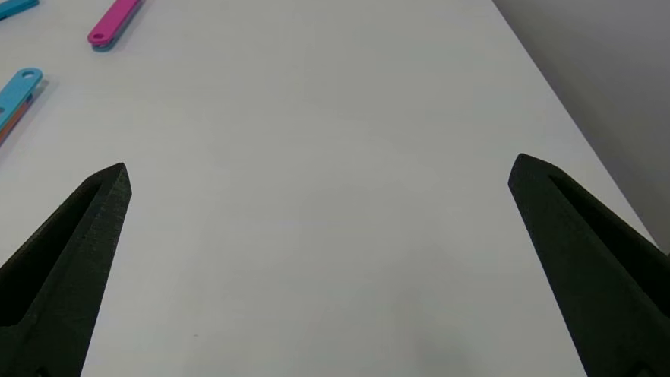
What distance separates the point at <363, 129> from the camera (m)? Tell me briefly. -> About 0.378 m from the camera.
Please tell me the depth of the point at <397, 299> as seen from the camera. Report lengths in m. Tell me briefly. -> Somewhere near 0.264 m.
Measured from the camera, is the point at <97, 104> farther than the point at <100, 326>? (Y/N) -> Y
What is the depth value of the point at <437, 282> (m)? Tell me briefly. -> 0.276 m.
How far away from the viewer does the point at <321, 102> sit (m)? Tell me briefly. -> That's 0.399 m.
